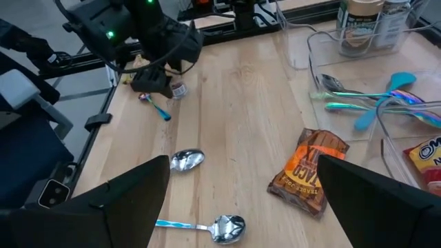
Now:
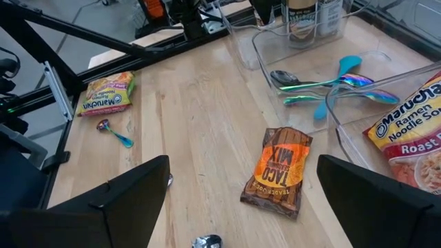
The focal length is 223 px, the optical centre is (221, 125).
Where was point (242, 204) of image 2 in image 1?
[268, 195]
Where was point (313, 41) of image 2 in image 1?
[366, 51]
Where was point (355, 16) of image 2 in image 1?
[418, 33]
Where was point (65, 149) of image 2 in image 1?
[108, 112]
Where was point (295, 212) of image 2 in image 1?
[320, 212]
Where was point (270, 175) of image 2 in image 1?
[301, 172]
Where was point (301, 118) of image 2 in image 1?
[341, 124]
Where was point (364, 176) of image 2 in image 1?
on the gripper
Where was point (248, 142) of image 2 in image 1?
[282, 138]
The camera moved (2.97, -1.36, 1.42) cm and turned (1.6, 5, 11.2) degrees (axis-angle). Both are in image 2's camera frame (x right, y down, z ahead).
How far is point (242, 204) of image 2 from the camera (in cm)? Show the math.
Same point in image 1: (268, 195)
Lens distortion: small
With the camera's turn undone = (268, 195) rotated by (-1.6, -5, -11.2) degrees = (262, 192)
Shift in x = 262 - 242 = 20 px
Pixels from centre = 262 - 221 = 41 px
Depth = (focal length * move right - pixels from centre * move ahead) / shift = (223 * 2.97 - 41 * 1.42) / 20 = (662.31 - 58.22) / 20 = 604.09 / 20 = 30.2 cm
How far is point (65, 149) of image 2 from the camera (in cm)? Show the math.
Same point in image 1: (108, 112)
Lens distortion: small
With the camera's turn undone = (108, 112) rotated by (-1.6, -5, -11.2) degrees = (83, 143)
Shift in x = 83 - 65 = 18 px
Pixels from centre = 83 - 221 = -138 px
Depth = (focal length * move right - pixels from centre * move ahead) / shift = (223 * 2.97 - (-138) * 1.42) / 18 = (662.31 - (-195.96)) / 18 = 858.27 / 18 = 47.7 cm
